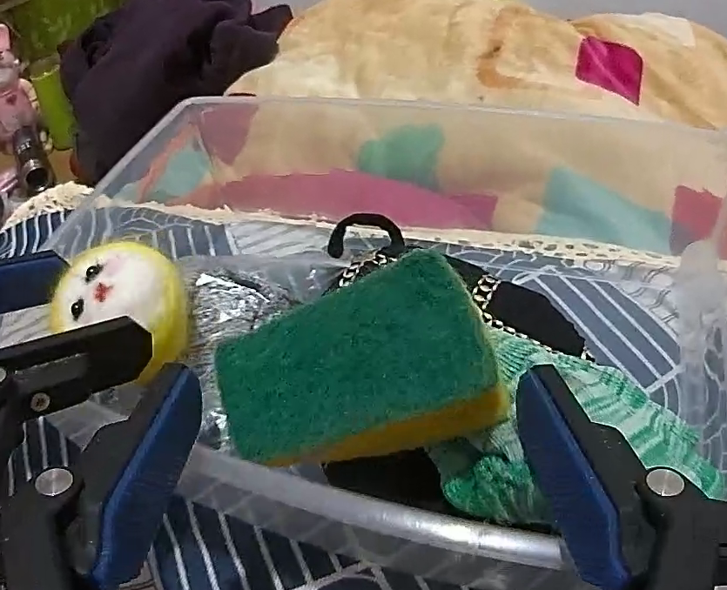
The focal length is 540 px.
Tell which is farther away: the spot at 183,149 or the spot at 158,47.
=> The spot at 158,47
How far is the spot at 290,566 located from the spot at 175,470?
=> About 8.9 centimetres
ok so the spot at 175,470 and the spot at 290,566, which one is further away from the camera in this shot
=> The spot at 290,566
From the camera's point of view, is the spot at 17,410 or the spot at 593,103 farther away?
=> The spot at 593,103
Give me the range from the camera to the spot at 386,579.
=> About 15.7 centimetres
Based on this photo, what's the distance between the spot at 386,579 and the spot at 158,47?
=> About 64.0 centimetres
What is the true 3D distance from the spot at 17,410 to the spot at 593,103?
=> About 57.1 centimetres
